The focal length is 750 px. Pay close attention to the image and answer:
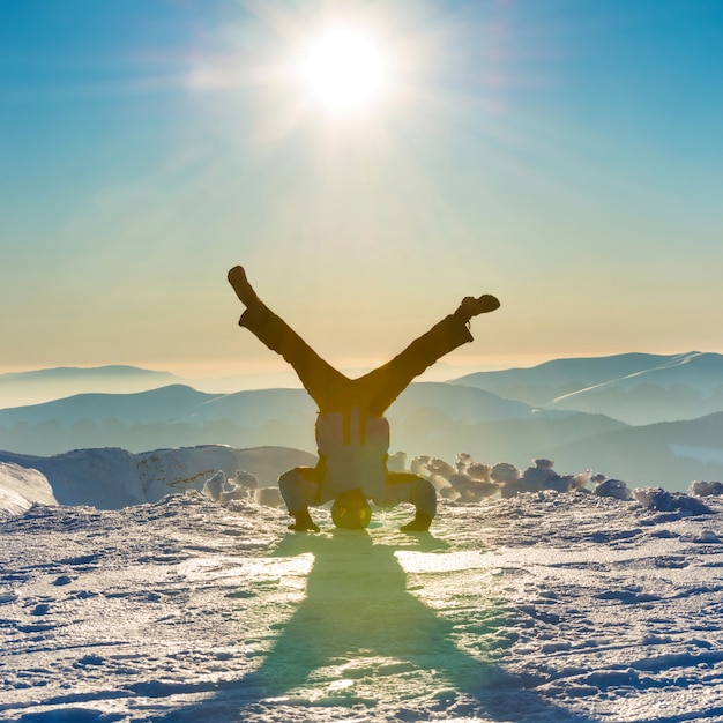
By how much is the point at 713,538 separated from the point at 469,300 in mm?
3829

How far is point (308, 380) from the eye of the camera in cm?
971

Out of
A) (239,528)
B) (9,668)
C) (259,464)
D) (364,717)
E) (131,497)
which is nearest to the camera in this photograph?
(364,717)

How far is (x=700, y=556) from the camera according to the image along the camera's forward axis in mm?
6918

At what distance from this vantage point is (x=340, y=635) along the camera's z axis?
474cm

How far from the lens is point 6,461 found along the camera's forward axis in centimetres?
1769

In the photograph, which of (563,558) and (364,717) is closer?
(364,717)

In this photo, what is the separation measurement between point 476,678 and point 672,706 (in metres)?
0.97

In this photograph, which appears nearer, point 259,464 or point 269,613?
point 269,613

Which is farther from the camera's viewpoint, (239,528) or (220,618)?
(239,528)

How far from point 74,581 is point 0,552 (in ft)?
6.07

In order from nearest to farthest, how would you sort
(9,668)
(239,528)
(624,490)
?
(9,668)
(239,528)
(624,490)

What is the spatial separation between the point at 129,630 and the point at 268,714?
1812mm

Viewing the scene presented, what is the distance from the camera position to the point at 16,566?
23.4 feet

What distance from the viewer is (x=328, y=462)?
357 inches

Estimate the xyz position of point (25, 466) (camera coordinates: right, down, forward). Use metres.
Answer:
(-8.21, 2.56, 18.33)

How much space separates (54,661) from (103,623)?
0.82 meters

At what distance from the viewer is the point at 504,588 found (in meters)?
5.90

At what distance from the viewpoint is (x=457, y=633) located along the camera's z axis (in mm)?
4770

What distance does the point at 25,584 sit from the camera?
6.37m

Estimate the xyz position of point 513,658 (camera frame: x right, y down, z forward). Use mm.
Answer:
(867, 1698, 4273)

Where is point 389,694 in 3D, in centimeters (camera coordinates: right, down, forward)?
(14, 166, 373)

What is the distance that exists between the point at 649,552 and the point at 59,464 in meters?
16.8
